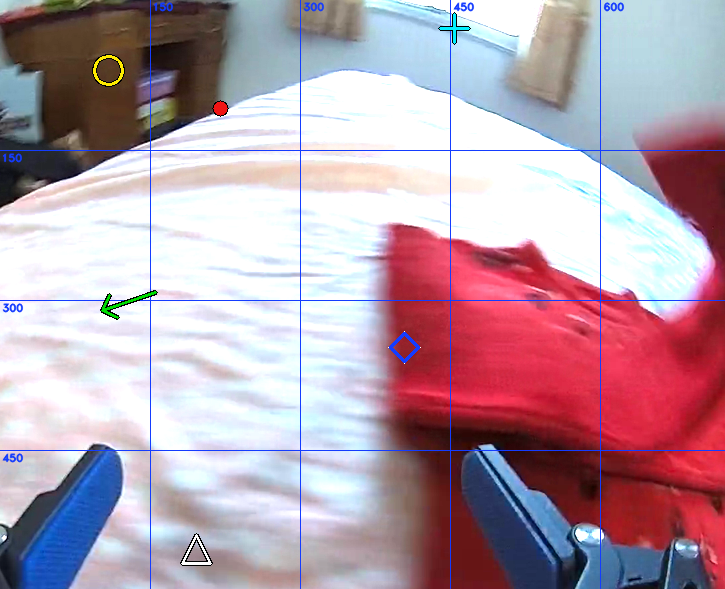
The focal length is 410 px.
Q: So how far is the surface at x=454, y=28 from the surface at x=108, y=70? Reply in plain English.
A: The real-world distance between the surface at x=454, y=28 and the surface at x=108, y=70 is approximately 160.4 centimeters.
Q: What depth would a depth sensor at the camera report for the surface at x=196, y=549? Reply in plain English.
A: The surface at x=196, y=549 is at a depth of 10.7 centimeters.
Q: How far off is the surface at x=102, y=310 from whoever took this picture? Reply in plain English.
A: In this image, the depth of the surface at x=102, y=310 is roughly 16.9 centimeters.
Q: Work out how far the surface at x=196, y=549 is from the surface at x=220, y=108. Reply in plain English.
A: The Euclidean distance from the surface at x=196, y=549 to the surface at x=220, y=108 measures 240.6 centimeters.
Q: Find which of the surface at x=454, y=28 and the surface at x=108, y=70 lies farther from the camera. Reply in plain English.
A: For the surface at x=454, y=28 versus the surface at x=108, y=70, the deeper object is the surface at x=454, y=28.
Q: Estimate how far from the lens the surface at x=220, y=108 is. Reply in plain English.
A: The distance from the camera to the surface at x=220, y=108 is 208.0 centimeters.
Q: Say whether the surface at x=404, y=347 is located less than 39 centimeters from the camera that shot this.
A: yes
